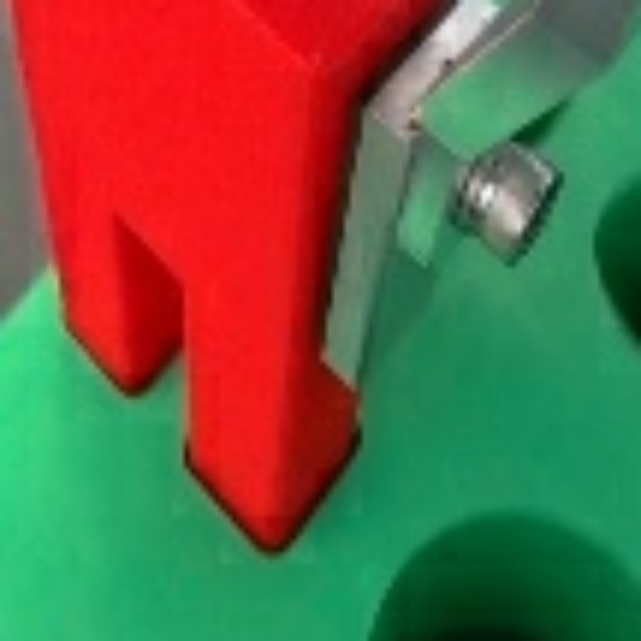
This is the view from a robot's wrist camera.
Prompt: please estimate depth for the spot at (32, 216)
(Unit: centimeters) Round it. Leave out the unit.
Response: 27

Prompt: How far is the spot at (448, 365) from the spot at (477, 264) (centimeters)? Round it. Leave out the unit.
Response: 2

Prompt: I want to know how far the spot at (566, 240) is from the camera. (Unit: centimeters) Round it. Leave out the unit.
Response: 20

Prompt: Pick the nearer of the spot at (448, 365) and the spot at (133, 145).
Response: spot at (133, 145)

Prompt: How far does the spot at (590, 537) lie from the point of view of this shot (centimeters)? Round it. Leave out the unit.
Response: 17

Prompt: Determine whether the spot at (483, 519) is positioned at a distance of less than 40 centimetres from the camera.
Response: Yes

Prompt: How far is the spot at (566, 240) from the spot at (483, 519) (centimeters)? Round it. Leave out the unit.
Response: 5

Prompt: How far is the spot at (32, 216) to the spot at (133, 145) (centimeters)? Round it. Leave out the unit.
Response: 15

